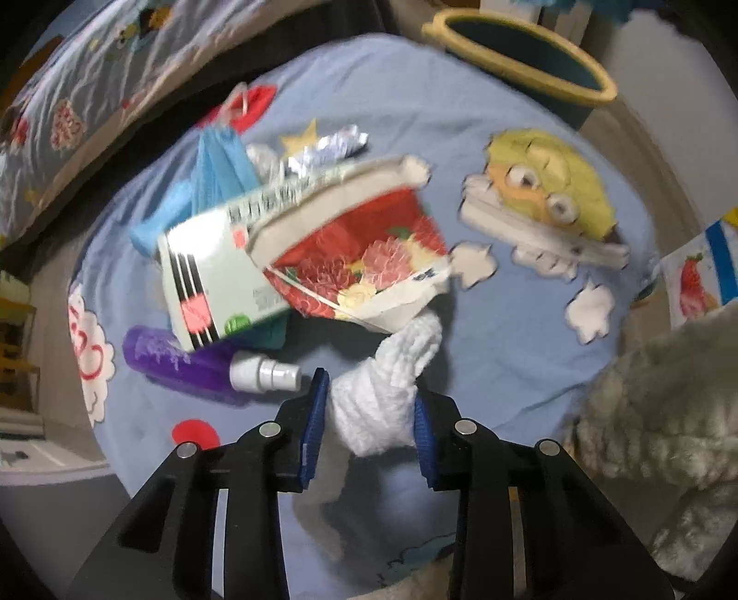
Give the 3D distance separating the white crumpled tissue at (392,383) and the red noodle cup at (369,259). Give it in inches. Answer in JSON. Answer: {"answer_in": 2.2}
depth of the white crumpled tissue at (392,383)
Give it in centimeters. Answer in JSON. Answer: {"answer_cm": 10.3}
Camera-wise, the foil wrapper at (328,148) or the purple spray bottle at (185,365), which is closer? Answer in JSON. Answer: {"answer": "purple spray bottle"}
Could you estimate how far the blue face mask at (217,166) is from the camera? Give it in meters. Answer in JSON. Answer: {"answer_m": 0.145}
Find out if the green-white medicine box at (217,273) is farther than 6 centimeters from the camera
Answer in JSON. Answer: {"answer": true}
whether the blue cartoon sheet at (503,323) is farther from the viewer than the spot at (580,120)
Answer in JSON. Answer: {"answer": false}
